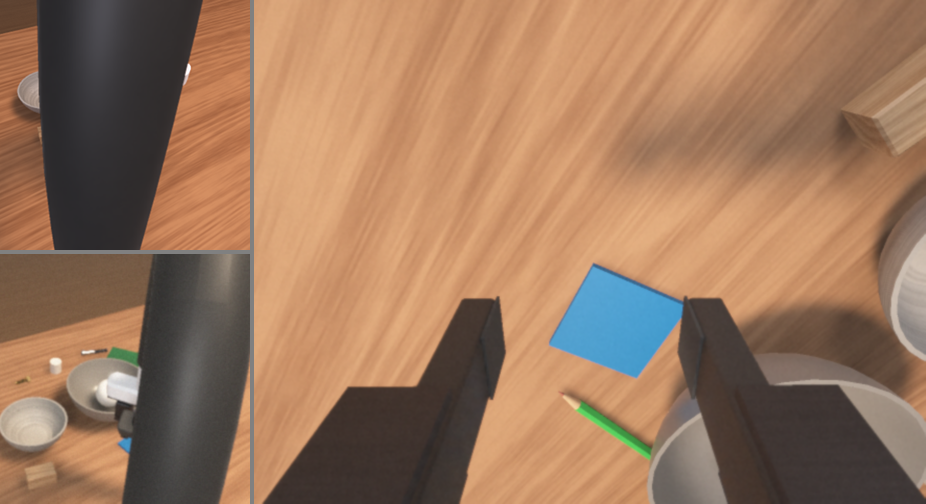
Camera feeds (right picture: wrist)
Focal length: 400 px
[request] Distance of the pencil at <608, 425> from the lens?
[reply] around 0.304 meters
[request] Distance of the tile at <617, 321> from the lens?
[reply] around 0.263 meters
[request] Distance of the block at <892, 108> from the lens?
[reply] around 0.179 meters
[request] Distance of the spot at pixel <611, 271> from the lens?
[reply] around 0.250 meters
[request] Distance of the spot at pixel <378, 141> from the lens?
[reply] around 0.215 meters
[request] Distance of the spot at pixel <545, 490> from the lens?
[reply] around 0.353 meters
